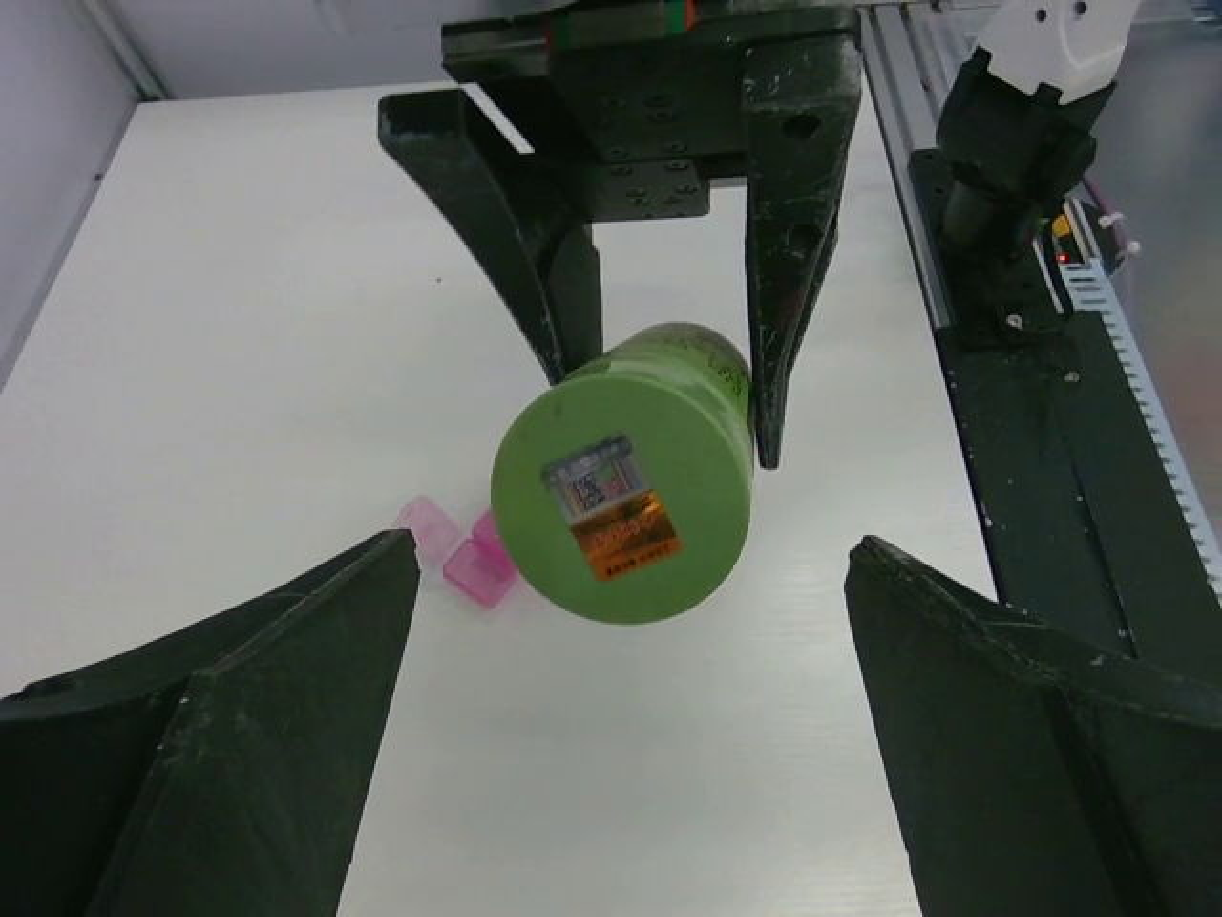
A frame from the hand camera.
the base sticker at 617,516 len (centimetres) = 2.4
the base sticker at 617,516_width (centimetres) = 1.7
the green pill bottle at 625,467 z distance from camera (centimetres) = 13.4
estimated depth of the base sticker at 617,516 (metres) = 0.137
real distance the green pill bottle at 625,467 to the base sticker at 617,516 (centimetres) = 1.0
